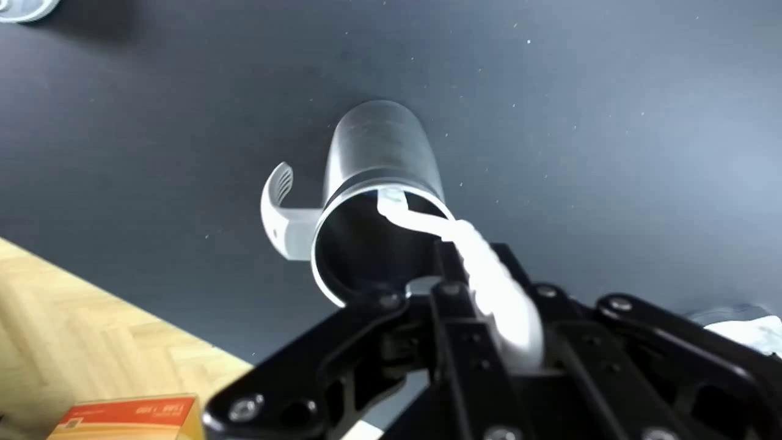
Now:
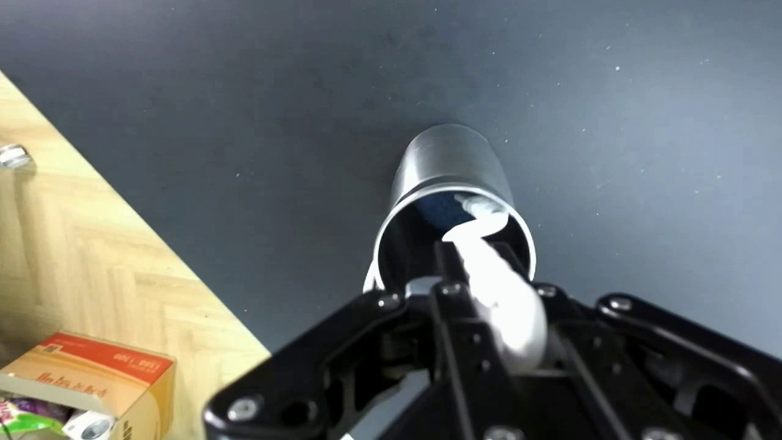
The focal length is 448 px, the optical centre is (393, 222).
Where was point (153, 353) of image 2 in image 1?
[173, 396]
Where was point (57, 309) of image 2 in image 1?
[65, 384]
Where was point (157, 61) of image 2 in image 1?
[92, 154]
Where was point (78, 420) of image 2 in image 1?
out of view
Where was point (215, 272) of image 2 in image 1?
[214, 328]
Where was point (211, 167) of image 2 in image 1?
[178, 237]
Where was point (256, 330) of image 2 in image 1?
hidden
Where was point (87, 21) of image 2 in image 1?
[7, 134]
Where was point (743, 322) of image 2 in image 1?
[695, 233]
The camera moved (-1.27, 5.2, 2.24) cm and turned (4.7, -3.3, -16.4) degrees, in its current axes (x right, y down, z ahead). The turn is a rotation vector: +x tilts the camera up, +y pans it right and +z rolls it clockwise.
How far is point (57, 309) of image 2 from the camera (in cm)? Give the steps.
In image 1: (65, 384)
Lens distortion: small
Corrected for the turn = (65, 384) rotated by (-4.7, 3.3, 16.4) degrees = (59, 323)
Disparity in y = 323 - 309 = 14 px
Pixels from centre = 323 - 222 = 101 px
Depth = (focal length * move down - pixels from centre * move ahead) / disparity = (448 * 5.2 - 101 * 2.24) / 14 = (2329.6 - 226.24) / 14 = 2103.36 / 14 = 150.2 cm
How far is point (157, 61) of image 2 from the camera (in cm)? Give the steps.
In image 1: (92, 154)
Lens distortion: small
Corrected for the turn = (92, 154) rotated by (-4.7, 3.3, 16.4) degrees = (157, 118)
Disparity in y = 118 - 61 = 57 px
Pixels from centre = 118 - 222 = -104 px
Depth = (focal length * move down - pixels from centre * move ahead) / disparity = (448 * 5.2 - (-104) * 2.24) / 57 = (2329.6 - (-232.96)) / 57 = 2562.56 / 57 = 45.0 cm
